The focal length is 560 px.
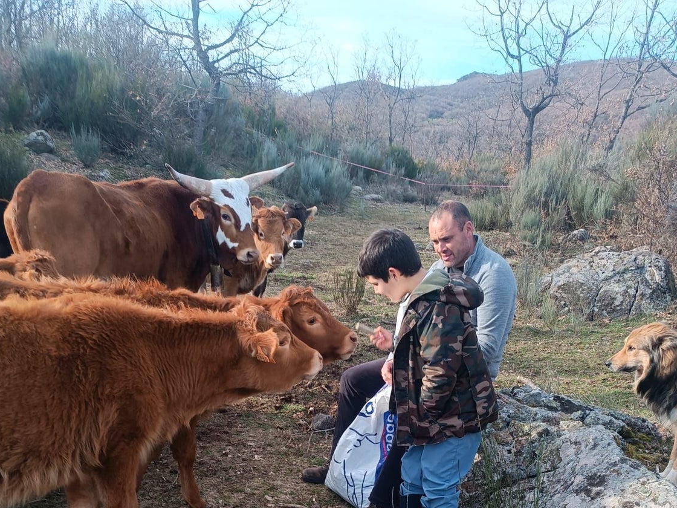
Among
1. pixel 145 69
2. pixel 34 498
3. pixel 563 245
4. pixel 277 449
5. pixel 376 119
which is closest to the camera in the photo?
pixel 34 498

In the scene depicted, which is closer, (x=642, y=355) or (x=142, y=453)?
(x=142, y=453)

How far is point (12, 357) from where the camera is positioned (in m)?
2.54

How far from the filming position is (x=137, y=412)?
2744 millimetres

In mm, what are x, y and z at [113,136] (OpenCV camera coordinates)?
(-5777, -3016, 14224)

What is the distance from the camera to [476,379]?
2.89 m

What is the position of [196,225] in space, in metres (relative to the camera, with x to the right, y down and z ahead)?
(-1.55, -0.31, 6.04)

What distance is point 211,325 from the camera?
318 centimetres

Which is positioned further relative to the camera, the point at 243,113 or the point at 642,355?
the point at 243,113

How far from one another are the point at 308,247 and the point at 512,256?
177 inches

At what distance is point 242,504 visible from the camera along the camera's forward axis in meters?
3.69

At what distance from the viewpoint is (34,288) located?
3.43 m

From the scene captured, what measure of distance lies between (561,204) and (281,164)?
9.17 m

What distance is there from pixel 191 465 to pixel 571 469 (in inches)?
91.9

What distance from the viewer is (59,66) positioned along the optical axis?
14.5 metres

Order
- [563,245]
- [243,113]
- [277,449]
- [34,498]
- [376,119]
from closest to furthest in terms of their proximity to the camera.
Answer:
[34,498] → [277,449] → [563,245] → [243,113] → [376,119]

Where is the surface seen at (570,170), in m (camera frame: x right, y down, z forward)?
(5.91, -2.14, 14.32)

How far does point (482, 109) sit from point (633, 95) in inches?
1656

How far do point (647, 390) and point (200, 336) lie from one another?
388 cm

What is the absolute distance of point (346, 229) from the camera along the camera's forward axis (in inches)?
598

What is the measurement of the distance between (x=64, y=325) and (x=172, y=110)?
46.3 feet

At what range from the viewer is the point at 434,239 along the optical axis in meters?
3.58

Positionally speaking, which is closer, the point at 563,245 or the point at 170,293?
the point at 170,293
